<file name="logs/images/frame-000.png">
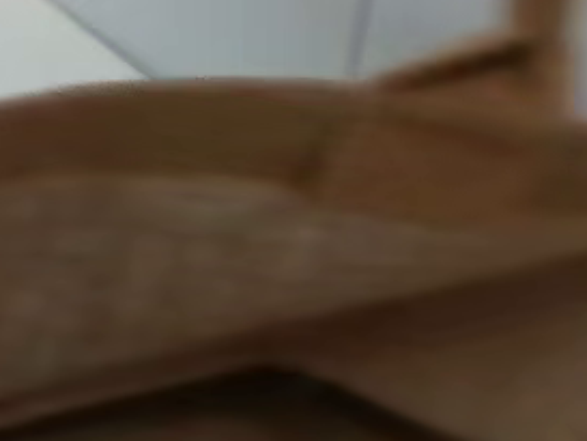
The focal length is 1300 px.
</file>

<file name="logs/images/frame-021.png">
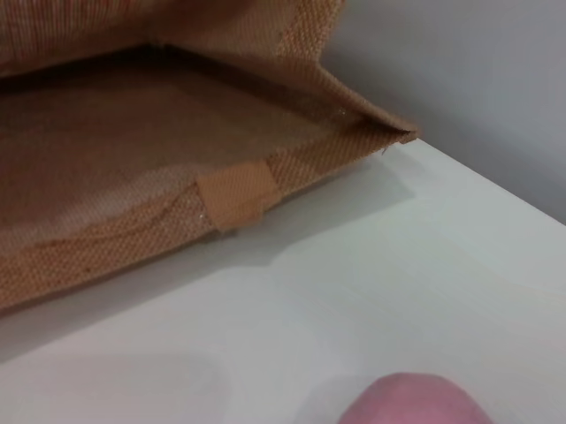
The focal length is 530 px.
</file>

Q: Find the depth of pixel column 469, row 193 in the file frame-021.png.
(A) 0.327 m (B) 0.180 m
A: A
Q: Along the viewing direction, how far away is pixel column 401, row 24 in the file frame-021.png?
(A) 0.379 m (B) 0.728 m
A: A
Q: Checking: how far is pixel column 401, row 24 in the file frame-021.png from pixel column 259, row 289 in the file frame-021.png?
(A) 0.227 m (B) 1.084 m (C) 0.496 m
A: A
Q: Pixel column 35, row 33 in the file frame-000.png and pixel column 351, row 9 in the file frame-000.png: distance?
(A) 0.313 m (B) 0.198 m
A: B
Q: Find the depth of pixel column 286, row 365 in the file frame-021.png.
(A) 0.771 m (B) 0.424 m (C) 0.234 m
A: C
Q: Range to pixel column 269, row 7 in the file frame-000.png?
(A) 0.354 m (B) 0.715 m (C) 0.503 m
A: C
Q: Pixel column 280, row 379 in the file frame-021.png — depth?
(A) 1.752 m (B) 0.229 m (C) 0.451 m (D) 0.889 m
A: B
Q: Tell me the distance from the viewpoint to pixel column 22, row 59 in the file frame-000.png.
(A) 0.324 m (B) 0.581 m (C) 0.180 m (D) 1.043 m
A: B
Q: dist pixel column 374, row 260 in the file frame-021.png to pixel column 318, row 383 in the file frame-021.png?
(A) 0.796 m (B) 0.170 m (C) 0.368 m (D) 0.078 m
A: D
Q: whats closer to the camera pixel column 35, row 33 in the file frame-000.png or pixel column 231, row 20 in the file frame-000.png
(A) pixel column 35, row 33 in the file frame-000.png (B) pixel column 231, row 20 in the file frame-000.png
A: B
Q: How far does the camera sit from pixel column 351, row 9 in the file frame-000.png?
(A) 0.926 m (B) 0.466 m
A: B
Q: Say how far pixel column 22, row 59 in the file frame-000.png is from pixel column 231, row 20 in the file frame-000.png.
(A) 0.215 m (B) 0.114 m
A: B
